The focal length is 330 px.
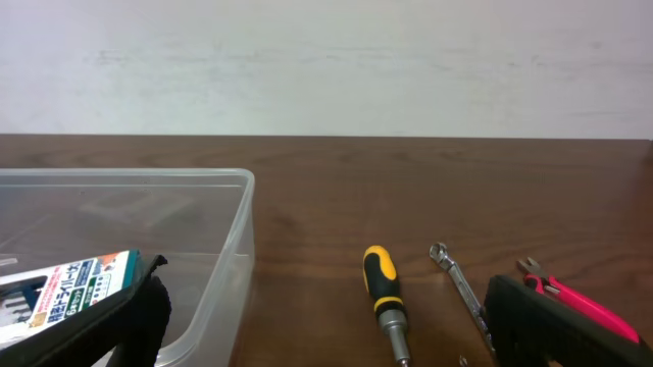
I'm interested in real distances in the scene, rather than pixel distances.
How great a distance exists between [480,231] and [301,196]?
0.222 m

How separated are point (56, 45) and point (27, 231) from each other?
1.333 ft

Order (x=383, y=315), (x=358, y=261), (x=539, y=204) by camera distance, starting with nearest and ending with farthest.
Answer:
(x=383, y=315) < (x=358, y=261) < (x=539, y=204)

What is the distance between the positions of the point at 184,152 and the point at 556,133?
0.658m

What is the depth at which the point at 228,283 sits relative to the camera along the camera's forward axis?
21.4cm

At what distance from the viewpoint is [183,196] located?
29.6cm

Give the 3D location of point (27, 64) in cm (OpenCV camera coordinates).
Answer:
(-52.7, -20.9, 58.3)

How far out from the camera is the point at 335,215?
406 mm

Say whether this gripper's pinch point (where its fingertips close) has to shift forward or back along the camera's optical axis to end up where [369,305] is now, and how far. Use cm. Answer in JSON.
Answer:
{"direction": "forward", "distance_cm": 19.9}

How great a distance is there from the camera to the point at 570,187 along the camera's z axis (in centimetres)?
45.7

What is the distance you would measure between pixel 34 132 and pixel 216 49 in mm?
427

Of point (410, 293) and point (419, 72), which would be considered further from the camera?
point (419, 72)

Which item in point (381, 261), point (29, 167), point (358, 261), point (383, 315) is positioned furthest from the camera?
point (29, 167)

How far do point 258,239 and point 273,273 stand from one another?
0.056 metres

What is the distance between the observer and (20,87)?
60.5 cm

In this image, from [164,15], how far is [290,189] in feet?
1.164

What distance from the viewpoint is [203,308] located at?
0.178 meters

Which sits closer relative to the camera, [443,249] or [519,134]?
[443,249]

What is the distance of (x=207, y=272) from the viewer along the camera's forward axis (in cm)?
32.6

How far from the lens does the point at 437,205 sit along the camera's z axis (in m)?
0.424

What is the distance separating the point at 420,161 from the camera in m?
0.526

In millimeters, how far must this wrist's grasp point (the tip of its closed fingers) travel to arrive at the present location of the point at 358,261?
253

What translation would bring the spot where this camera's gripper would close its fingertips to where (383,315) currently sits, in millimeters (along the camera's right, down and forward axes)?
(47, 71, 167)

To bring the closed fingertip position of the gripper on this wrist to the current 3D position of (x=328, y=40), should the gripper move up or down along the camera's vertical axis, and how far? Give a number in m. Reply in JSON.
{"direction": "up", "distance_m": 0.264}

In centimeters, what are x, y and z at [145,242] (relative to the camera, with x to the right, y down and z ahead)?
(-18.4, 6.2, 33.9)

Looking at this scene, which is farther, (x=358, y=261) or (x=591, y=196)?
(x=591, y=196)

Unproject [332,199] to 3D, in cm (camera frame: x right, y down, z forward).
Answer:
(1.1, 2.3, 43.7)
